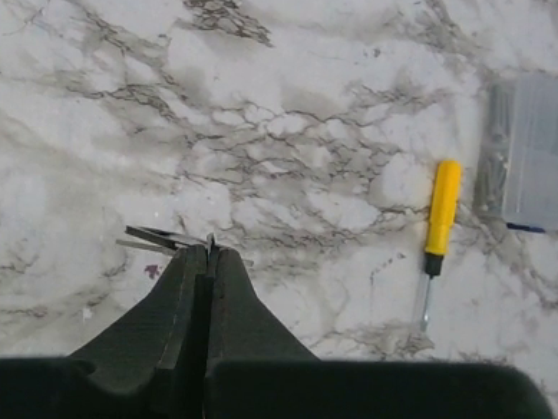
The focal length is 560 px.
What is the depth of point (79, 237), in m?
0.318
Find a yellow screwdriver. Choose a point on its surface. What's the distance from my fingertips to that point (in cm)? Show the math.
Where the fingertips would meet: at (210, 262), depth: about 14.9 cm
Yellow screwdriver: at (449, 172), depth: about 47.9 cm
Ahead = object depth - fingertip depth = 47.9 - 14.9 = 33.0 cm
Right of the fingertips: about 18.9 cm
Down from the fingertips: about -3.4 cm
Straight-line distance = sqrt(ahead^2 + right^2 + down^2) = sqrt(33.0^2 + 18.9^2 + (-3.4)^2) = 38.2 cm
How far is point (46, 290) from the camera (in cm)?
30.9
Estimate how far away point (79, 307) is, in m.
0.321
